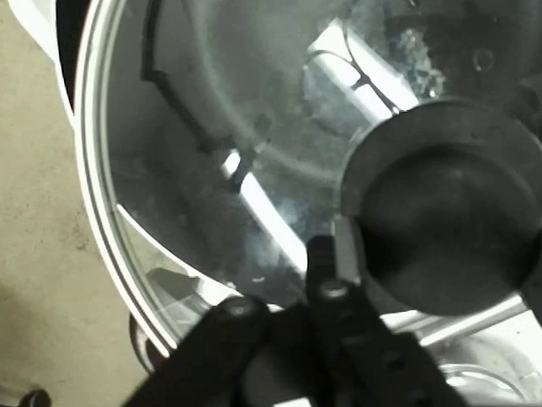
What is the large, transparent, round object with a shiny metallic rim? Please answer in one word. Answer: Lid
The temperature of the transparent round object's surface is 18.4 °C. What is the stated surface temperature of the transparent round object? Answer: 18.4 °C
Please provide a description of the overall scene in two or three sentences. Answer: A large transparent glass lid with a shiny metal rim fills most of the view, with a round black piece on its right side and bright reflections across its surface. Dark gripper fingers reach in from the bottom edge, close to the black piece. A beige, slightly marked surface is visible on the left.
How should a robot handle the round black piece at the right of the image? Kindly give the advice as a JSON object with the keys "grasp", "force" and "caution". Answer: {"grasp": "close the fingers around the sides of the black piece", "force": "firm but moderate", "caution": "move slowly and avoid striking the glass"}
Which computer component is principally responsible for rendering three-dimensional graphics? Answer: The graphics processing unit (GPU)
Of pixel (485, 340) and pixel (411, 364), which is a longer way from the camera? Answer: Pixel (485, 340).
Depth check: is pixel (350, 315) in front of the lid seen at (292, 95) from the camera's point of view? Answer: Yes.
